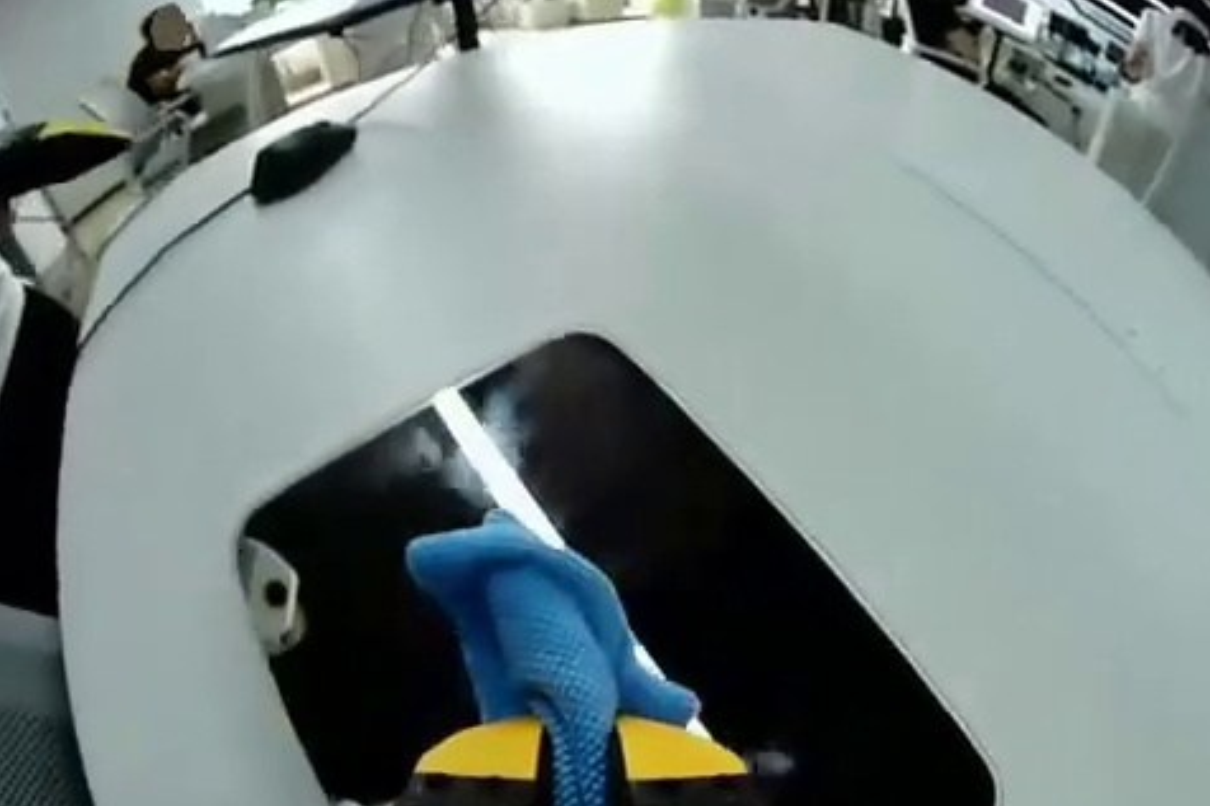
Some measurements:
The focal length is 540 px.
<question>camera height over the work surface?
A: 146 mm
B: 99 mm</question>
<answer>A</answer>
